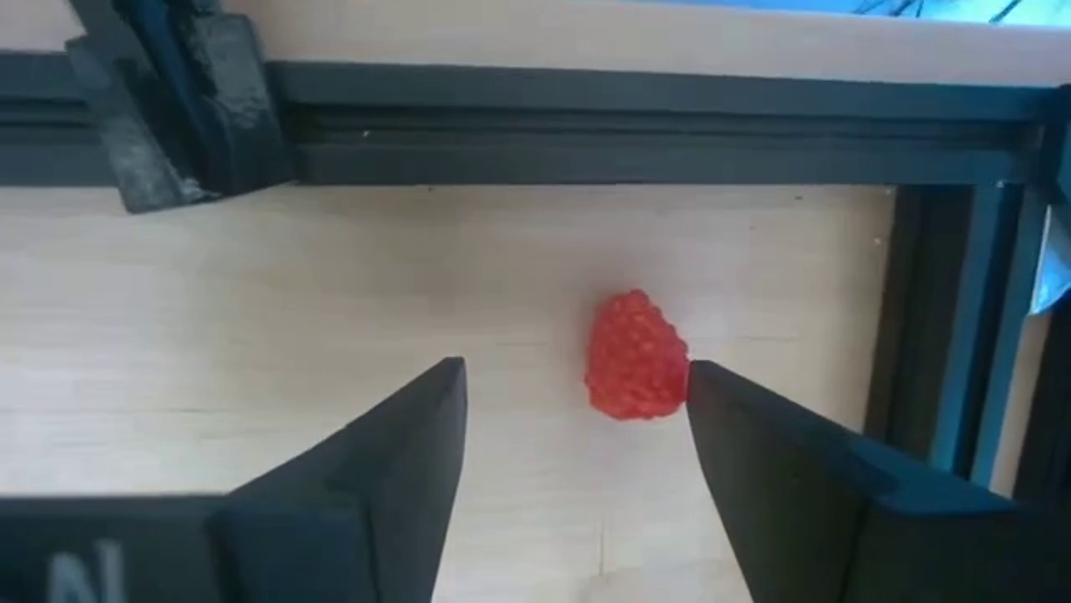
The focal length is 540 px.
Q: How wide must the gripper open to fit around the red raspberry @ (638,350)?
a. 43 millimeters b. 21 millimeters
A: b.
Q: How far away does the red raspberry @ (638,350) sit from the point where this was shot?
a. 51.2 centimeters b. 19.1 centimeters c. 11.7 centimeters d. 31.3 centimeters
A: c.
